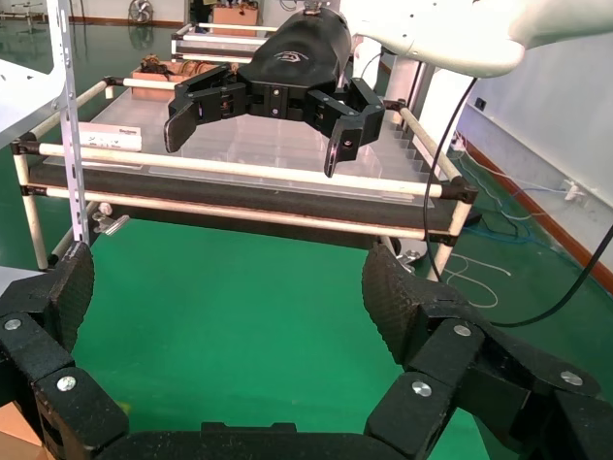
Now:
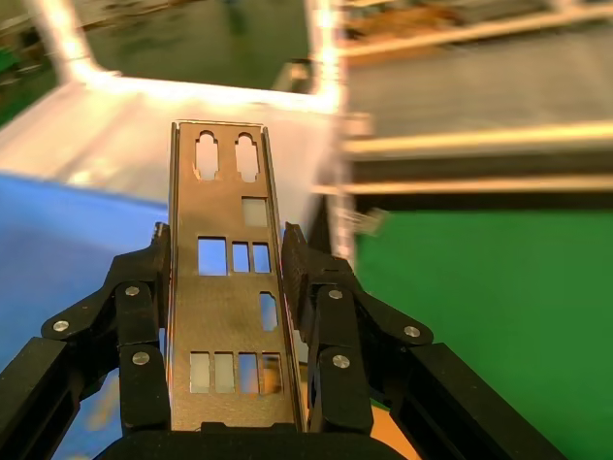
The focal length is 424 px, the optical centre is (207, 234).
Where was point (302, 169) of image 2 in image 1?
out of view
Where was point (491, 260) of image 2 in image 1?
[197, 266]
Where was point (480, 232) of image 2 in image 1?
[198, 243]
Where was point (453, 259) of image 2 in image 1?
[167, 262]
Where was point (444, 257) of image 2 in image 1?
[161, 260]
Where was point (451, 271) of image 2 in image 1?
[161, 272]
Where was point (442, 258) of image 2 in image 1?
[158, 261]
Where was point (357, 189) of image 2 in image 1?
[120, 199]
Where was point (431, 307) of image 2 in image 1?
[131, 301]
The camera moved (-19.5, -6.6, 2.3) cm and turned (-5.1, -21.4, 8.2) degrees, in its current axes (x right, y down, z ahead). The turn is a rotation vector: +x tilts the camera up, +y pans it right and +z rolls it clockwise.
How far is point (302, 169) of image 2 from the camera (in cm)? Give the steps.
Same point in image 1: out of view, so can't triangulate
Estimated depth ≈ 51.3 cm
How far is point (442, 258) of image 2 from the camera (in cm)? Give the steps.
Same point in image 1: (158, 261)
Lens distortion: small
Corrected for the turn = (158, 261) rotated by (5.1, 21.4, -8.2) degrees = (320, 218)
Parallax in x = 320 - 442 = -122 px
Pixels from centre = 320 - 207 = 113 px
Depth = (focal length * move right - pixels from centre * move ahead) / parallax = (424 * (-19.5) - 113 * 2.3) / (-122) = (-8268 - 259.9) / (-122) = -8527.9 / (-122) = 69.9 cm
